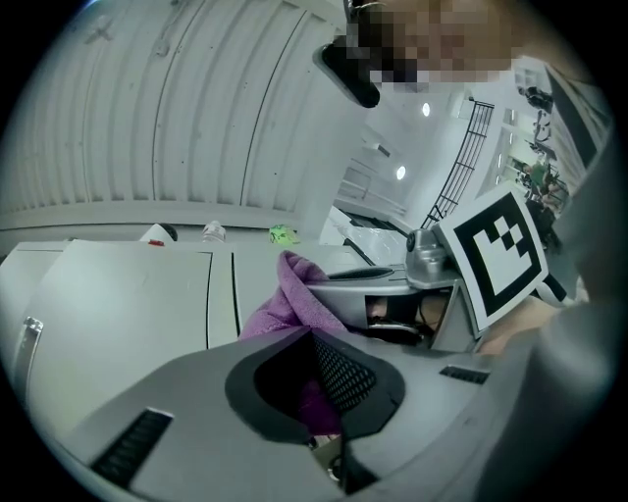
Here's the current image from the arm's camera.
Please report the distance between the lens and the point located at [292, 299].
12.0 centimeters.

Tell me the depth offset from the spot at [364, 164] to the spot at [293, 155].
-300.5 centimeters.

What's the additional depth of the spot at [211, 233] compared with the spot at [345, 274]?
16.3 centimeters.

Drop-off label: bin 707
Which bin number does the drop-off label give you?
The drop-off label gives bin 707.

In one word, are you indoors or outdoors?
Indoors

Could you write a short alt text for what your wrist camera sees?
A fisheye view of a grey gripper holding a purple cloth beside a white surface, with a black-and-white square marker on the right.

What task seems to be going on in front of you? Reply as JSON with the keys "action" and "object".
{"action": "gripping or moving", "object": "purple cloth"}

